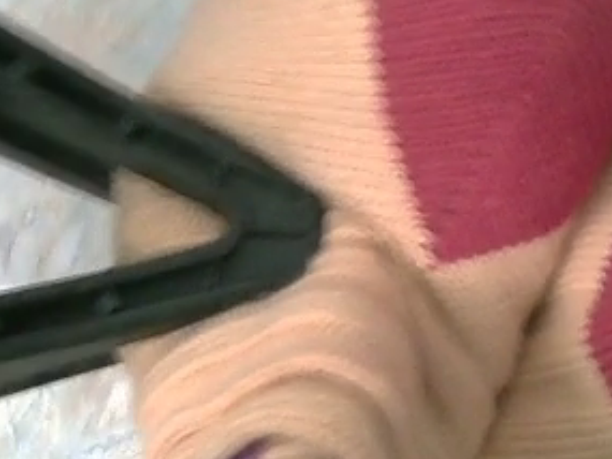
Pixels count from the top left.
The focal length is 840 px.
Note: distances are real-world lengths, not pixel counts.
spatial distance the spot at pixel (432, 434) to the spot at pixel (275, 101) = 5.2 cm.
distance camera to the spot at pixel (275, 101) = 12.4 cm.
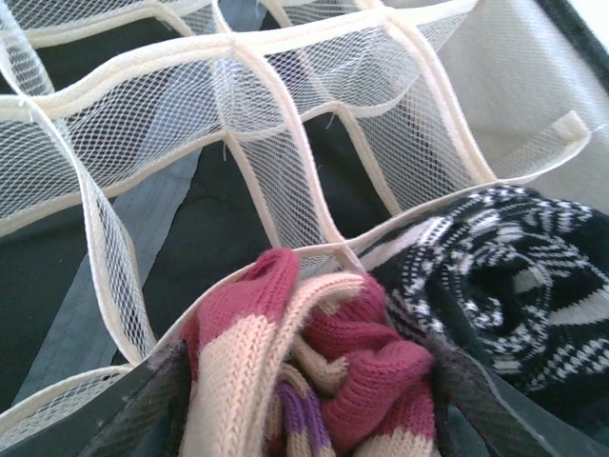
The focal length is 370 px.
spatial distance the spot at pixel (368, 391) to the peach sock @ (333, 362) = 1.0 cm.
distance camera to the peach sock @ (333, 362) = 8.5 cm.
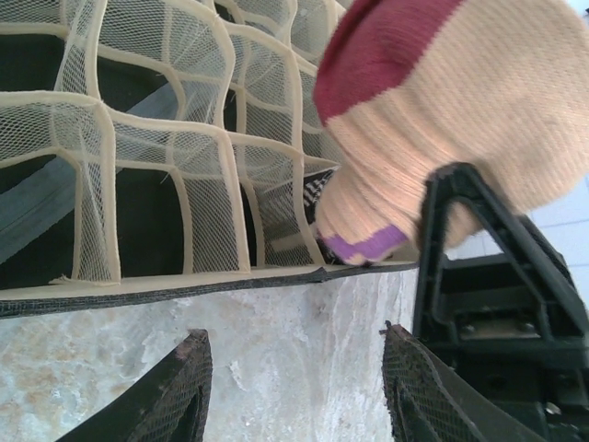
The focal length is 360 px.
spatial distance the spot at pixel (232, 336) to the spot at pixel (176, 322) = 4.9 cm.
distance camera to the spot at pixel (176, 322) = 24.7 cm.
